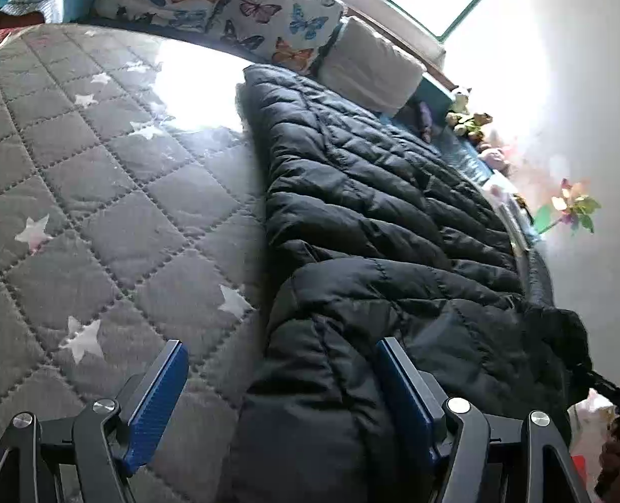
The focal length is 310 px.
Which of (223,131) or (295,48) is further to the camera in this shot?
(295,48)

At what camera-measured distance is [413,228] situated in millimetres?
286

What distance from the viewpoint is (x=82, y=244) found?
14.3cm

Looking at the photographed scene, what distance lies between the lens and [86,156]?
0.17 m

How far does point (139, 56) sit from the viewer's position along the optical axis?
0.27 m

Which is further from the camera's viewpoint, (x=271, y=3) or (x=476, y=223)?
(x=271, y=3)

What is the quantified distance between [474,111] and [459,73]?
20.34 inches

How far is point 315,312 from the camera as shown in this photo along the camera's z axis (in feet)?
0.48

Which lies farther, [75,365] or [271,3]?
[271,3]

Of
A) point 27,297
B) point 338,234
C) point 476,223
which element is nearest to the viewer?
point 27,297

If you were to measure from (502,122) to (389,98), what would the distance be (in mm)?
1029

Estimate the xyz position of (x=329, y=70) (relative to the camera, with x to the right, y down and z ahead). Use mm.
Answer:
(137, -1034, 1569)

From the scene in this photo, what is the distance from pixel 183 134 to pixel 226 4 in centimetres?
148.2

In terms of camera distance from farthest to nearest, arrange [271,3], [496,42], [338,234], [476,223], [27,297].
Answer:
[496,42]
[271,3]
[476,223]
[338,234]
[27,297]

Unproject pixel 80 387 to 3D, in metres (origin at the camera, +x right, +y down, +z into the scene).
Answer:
(-0.106, 0.065, 0.106)

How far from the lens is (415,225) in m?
0.29

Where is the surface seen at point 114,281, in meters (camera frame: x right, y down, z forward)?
(-0.105, 0.016, 0.144)

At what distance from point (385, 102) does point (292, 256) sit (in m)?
1.91

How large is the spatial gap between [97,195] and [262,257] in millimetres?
120

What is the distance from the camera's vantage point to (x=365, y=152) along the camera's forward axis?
0.32 meters

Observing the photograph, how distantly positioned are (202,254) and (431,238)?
231 mm

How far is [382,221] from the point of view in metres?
0.25

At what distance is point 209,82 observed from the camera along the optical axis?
1.008 ft
